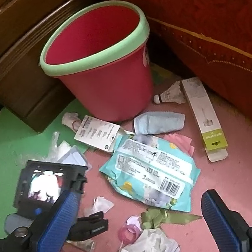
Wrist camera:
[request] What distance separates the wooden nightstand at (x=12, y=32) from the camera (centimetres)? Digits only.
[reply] 34
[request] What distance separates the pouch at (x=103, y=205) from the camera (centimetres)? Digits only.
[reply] 43
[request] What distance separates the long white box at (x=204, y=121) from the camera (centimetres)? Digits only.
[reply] 44
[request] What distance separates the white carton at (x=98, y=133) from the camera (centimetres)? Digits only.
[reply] 50
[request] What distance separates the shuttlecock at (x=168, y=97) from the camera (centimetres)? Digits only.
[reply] 50
